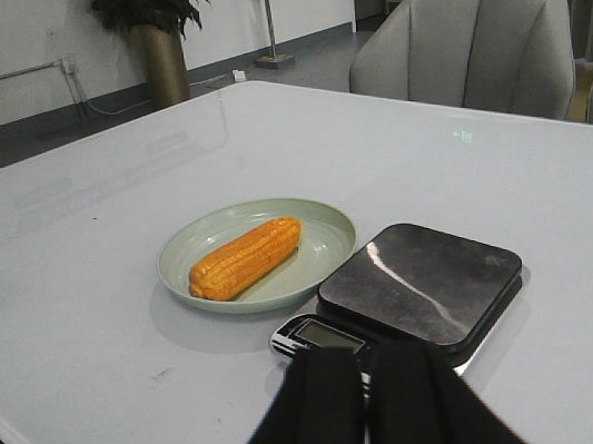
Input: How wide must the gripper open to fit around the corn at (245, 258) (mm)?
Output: roughly 44 mm
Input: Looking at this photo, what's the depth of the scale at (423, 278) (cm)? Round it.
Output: roughly 46 cm
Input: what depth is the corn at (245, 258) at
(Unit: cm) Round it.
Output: roughly 51 cm
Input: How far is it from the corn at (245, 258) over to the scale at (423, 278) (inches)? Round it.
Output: roughly 7 in
